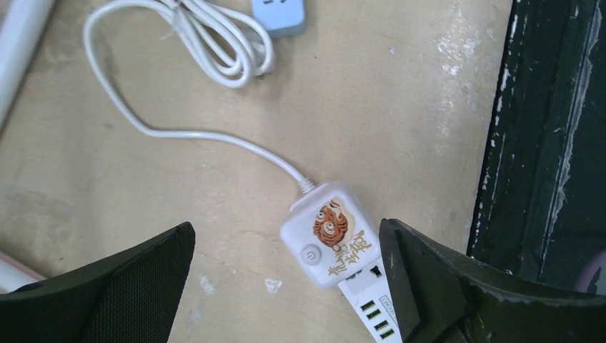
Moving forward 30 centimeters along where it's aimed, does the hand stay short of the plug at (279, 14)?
No
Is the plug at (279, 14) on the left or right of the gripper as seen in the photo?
Left
